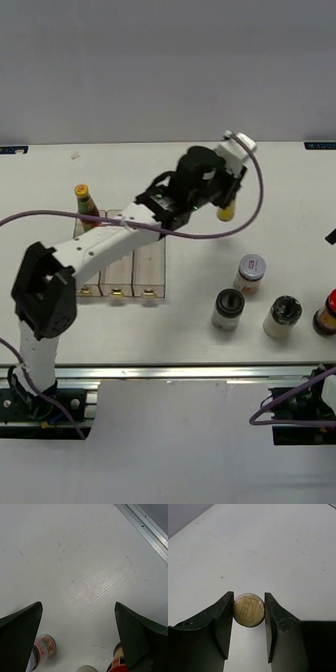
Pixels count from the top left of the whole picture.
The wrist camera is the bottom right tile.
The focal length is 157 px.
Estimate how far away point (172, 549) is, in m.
0.458
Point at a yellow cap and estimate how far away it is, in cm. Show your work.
Pixel: (248, 609)
Opposite edges: (249, 593), (249, 627)
Apparent span = 627 − 593 = 34 px
True span ≈ 2.8 cm
Depth = focal length × true span / apparent span = 157 × 2.8 / 34 = 12.9 cm
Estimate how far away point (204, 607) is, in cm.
39.1
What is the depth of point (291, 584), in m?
0.395
